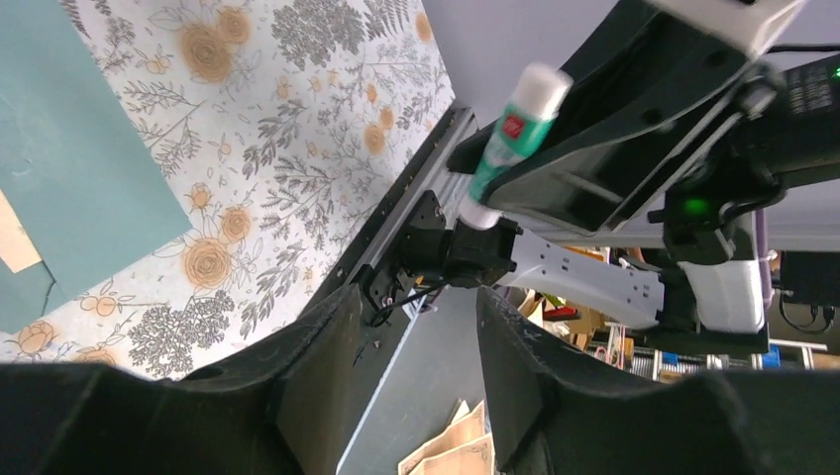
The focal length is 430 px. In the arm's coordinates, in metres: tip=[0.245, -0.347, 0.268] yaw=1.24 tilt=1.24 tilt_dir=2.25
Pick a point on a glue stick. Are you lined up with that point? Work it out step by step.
Glue stick: at (523, 124)
Spot straight below the gripper: (102, 280)
Error right in the picture ~ 0.032 m
Error up in the picture ~ 0.065 m
Picture right, in the arm's axes = (cos(yaw), sin(yaw)) = (cos(1.24), sin(1.24)) = (0.325, 0.946)
Picture up, in the arm's axes = (-sin(yaw), cos(yaw)) = (-0.946, 0.325)
Move = error right * picture right + error up * picture up = 0.032 * (0.325, 0.946) + 0.065 * (-0.946, 0.325) = (-0.051, 0.051) m
Target = tip + move = (0.245, -0.347) + (-0.051, 0.051) = (0.194, -0.296) m
Distance to move = sqrt((-0.051)**2 + 0.051**2) = 0.072 m
Lined up (within 0.02 m)? 0.072 >= 0.02, so no
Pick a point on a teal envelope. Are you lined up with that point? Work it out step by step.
Teal envelope: at (82, 185)
Spot straight below the gripper: (102, 280)
Error right in the picture ~ -0.015 m
Error up in the picture ~ 0.062 m
Picture right, in the arm's axes = (cos(yaw), sin(yaw)) = (cos(1.24), sin(1.24)) = (0.325, 0.946)
Picture up, in the arm's axes = (-sin(yaw), cos(yaw)) = (-0.946, 0.325)
Move = error right * picture right + error up * picture up = -0.015 * (0.325, 0.946) + 0.062 * (-0.946, 0.325) = (-0.064, 0.006) m
Target = tip + move = (0.245, -0.347) + (-0.064, 0.006) = (0.181, -0.341) m
Distance to move = sqrt((-0.064)**2 + 0.006**2) = 0.064 m
Lined up (within 0.02 m)? 0.064 >= 0.02, so no
